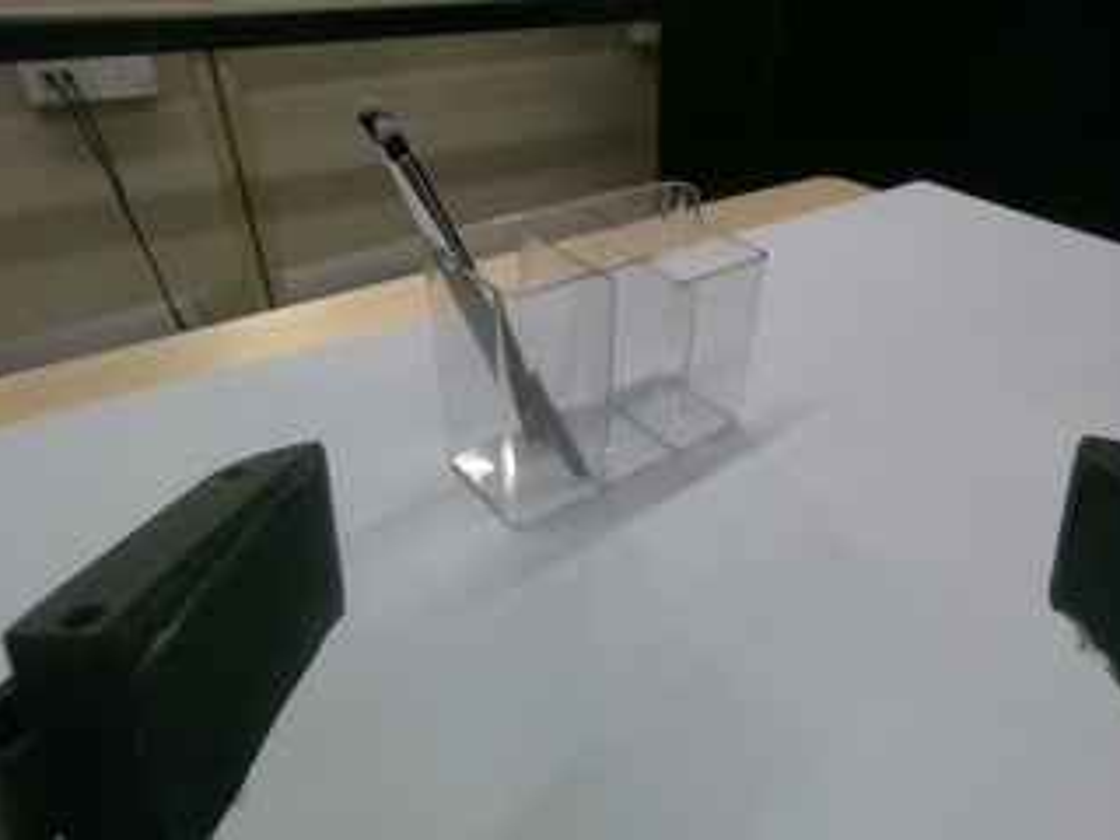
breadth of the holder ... 13.4 cm
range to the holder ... 26.4 cm
